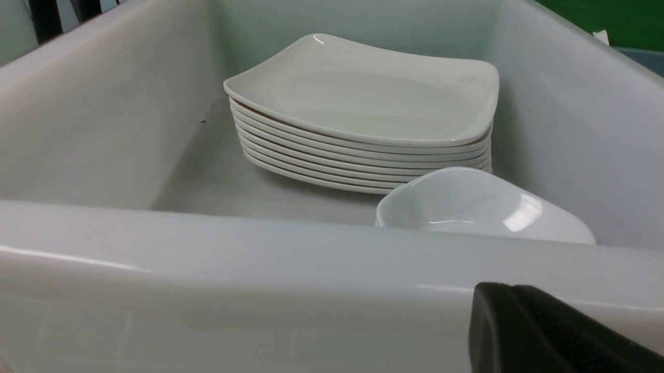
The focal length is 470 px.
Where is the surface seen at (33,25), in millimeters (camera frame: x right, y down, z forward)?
(-639, -356, 1001)

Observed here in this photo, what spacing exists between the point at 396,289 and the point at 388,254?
0.013 meters

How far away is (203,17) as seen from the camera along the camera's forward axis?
1.767 ft

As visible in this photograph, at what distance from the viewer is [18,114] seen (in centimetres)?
23.6

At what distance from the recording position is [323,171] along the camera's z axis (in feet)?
1.296

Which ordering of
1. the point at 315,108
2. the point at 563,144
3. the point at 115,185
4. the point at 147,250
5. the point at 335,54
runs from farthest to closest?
the point at 335,54 > the point at 315,108 > the point at 563,144 > the point at 115,185 > the point at 147,250

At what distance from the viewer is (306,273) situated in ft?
0.457

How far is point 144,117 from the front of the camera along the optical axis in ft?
1.279

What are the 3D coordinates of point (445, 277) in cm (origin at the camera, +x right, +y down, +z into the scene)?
(3.3, 2.5, 13.9)

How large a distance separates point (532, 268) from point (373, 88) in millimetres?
389

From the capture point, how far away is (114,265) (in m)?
0.141

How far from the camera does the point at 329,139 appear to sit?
1.245ft

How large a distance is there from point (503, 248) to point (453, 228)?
20.2cm

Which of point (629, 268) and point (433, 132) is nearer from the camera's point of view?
point (629, 268)

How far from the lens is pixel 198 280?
13.9 cm

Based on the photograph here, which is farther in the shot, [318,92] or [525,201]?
[318,92]

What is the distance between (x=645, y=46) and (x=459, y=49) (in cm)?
25.8

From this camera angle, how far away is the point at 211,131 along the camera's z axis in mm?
523

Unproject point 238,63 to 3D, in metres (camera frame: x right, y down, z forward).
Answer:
(-0.123, -0.167, 0.608)

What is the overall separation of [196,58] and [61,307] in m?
0.416

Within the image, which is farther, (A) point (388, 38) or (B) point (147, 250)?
(A) point (388, 38)

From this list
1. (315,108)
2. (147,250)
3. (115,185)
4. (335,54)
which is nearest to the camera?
(147,250)
